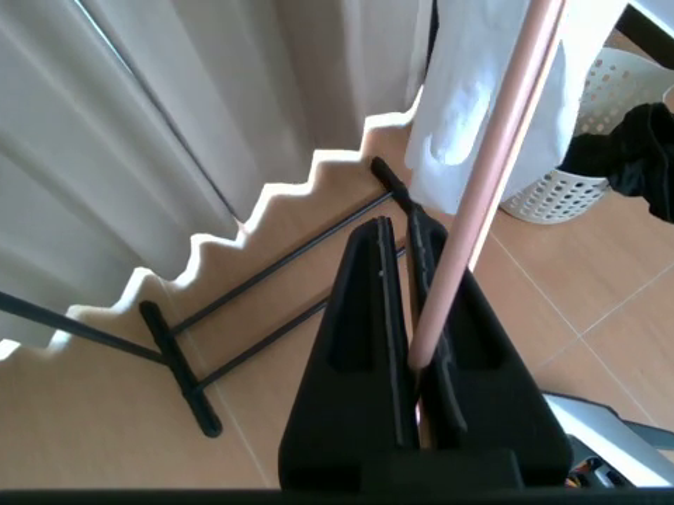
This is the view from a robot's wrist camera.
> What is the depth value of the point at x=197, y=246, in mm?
roughly 1281 mm
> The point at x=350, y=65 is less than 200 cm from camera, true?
yes
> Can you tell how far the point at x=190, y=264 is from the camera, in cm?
roughly 126.0 cm
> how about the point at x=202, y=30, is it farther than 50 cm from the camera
yes
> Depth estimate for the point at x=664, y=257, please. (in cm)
roughly 110.8 cm
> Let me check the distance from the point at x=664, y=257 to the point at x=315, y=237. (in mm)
roughly 904 mm
